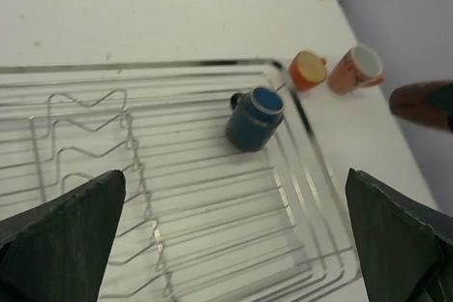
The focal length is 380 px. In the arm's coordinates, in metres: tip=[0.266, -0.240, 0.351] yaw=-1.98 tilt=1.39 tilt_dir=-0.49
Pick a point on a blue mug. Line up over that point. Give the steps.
Blue mug: at (256, 117)
Where the gripper would land: (117, 298)
Error right in the picture ≈ 0.126 m
Error up in the picture ≈ 0.213 m
Picture right, in the arm's axes = (cos(yaw), sin(yaw)) = (cos(-1.98), sin(-1.98)) = (-0.398, -0.917)
Picture up, in the arm's axes = (-sin(yaw), cos(yaw)) = (0.917, -0.398)
Move = error right * picture right + error up * picture up = 0.126 * (-0.398, -0.917) + 0.213 * (0.917, -0.398) = (0.145, -0.200) m
Goal = tip + move = (0.266, -0.240) + (0.145, -0.200) = (0.411, -0.440) m
Distance to move = sqrt(0.145^2 + (-0.200)^2) = 0.247 m
Lined up before moving (within 0.02 m)? 0.247 >= 0.02, so no
